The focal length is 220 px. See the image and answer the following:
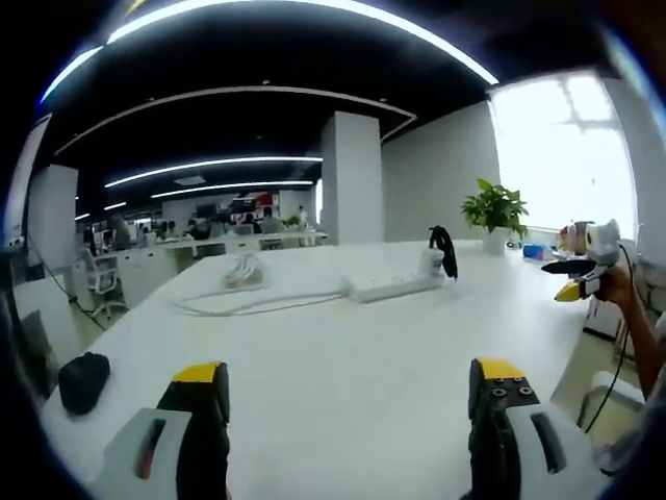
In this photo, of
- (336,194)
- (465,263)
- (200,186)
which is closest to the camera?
(465,263)

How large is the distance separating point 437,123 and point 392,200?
1632mm

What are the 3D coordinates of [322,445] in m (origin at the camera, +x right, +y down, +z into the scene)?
(-0.013, 0.113, 0.102)

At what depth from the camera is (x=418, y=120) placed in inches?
110.26

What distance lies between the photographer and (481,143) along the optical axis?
6.548 feet

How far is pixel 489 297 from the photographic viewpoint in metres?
0.334

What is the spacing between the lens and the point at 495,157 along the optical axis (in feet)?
6.153

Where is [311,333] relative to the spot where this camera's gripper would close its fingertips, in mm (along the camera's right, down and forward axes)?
(-36, 34, 129)

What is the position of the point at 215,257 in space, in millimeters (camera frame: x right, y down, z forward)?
(-587, -26, 894)

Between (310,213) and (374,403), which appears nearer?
(374,403)

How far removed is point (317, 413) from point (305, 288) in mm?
318

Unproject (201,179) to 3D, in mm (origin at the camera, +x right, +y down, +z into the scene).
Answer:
(-3547, -2088, 4379)

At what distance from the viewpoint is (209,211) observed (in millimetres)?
4600

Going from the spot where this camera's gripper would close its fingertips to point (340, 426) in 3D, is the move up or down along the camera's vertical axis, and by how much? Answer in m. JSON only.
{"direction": "down", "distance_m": 0.059}

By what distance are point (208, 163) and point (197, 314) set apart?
495.1 centimetres

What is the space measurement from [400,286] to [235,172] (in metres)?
5.544

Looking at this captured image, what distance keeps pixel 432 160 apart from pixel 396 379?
3323mm

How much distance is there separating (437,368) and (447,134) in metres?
3.217

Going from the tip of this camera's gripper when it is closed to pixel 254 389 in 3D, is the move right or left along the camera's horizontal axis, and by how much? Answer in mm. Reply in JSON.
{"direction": "left", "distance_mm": 72}

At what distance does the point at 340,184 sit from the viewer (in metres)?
2.853

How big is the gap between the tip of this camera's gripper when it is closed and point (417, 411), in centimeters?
7.9

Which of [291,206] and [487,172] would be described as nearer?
[487,172]

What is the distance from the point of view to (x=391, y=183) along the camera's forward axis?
3.770 m

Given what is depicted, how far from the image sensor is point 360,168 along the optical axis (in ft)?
9.513

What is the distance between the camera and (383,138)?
141.14 inches

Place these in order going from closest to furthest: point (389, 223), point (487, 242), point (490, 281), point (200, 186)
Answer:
point (490, 281)
point (487, 242)
point (389, 223)
point (200, 186)

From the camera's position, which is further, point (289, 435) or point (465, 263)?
point (465, 263)
